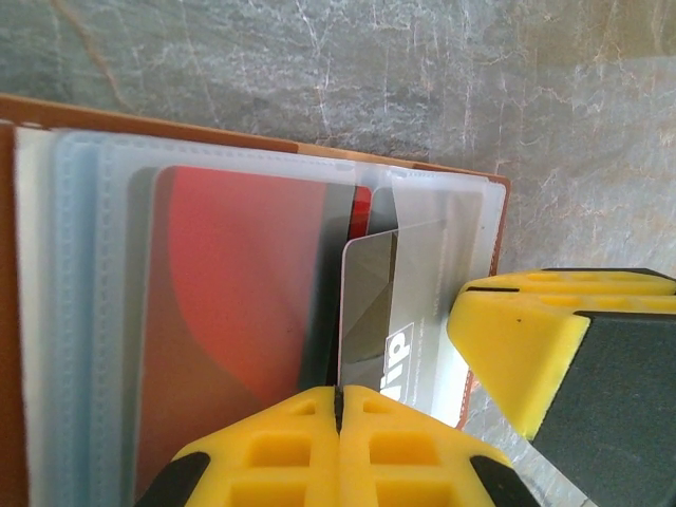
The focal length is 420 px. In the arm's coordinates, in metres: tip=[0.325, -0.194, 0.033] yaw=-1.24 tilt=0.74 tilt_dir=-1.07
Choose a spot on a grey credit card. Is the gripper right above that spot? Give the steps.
Grey credit card: at (370, 306)
Where the gripper would land: (311, 388)
Error right in the picture ≈ 0.015 m
Error up in the picture ≈ 0.018 m
Picture right, in the arm's axes = (cos(yaw), sin(yaw)) = (cos(-1.24), sin(-1.24)) = (0.325, -0.946)
Picture up, in the arm's axes = (-sin(yaw), cos(yaw)) = (0.946, 0.325)
Move = error right * picture right + error up * picture up = 0.015 * (0.325, -0.946) + 0.018 * (0.946, 0.325) = (0.022, -0.008) m
New position = tip + move = (0.325, -0.194) + (0.022, -0.008) = (0.347, -0.202) m
Length of the move = sqrt(0.022^2 + (-0.008)^2) = 0.023 m
Lined up (within 0.02 m)? 0.023 >= 0.02, so no
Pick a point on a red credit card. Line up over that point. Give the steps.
Red credit card: at (244, 286)
Where the gripper would land: (311, 388)
Error right in the picture ≈ -0.015 m
Error up in the picture ≈ 0.031 m
Picture right, in the arm's axes = (cos(yaw), sin(yaw)) = (cos(-1.24), sin(-1.24)) = (0.325, -0.946)
Picture up, in the arm's axes = (-sin(yaw), cos(yaw)) = (0.946, 0.325)
Move = error right * picture right + error up * picture up = -0.015 * (0.325, -0.946) + 0.031 * (0.946, 0.325) = (0.024, 0.024) m
New position = tip + move = (0.325, -0.194) + (0.024, 0.024) = (0.349, -0.170) m
Length of the move = sqrt(0.024^2 + 0.024^2) = 0.034 m
Lined up to begin with (within 0.02 m)? 0.034 >= 0.02, so no
